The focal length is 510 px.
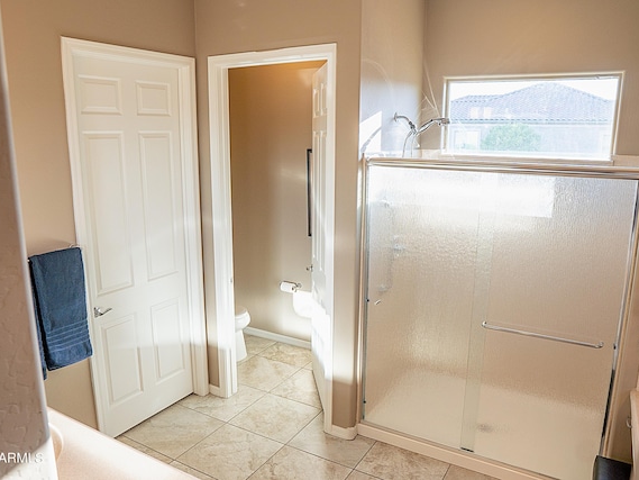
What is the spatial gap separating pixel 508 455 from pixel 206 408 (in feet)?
6.45

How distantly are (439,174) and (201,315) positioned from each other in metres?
1.91

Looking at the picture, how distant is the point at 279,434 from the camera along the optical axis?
321cm

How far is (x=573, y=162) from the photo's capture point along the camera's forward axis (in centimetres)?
334

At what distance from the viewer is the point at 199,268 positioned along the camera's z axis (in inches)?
138

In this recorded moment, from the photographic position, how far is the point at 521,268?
264cm

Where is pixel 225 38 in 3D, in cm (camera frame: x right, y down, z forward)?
(-59, -125, 314)

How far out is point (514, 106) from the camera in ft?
11.8

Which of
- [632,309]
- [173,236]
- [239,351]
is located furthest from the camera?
[239,351]

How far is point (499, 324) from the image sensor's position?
275 cm

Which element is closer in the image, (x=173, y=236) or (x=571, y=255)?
(x=571, y=255)

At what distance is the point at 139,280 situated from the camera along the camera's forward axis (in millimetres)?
3166

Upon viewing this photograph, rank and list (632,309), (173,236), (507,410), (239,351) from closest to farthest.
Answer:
(632,309) < (507,410) < (173,236) < (239,351)

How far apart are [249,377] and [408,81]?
8.24 feet

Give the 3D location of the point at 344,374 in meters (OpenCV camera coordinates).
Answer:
(0.15, 0.84, 3.15)

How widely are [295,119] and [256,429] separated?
2.33 meters

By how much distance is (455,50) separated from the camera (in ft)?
12.1

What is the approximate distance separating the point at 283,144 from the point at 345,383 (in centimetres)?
200

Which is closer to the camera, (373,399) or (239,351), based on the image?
(373,399)

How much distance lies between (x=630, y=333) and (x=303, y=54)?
2181mm

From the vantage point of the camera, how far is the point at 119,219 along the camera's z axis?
2.98m

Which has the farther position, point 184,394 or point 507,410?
point 184,394

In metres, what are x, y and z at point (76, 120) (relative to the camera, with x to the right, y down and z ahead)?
(-1.28, -0.63, 2.66)
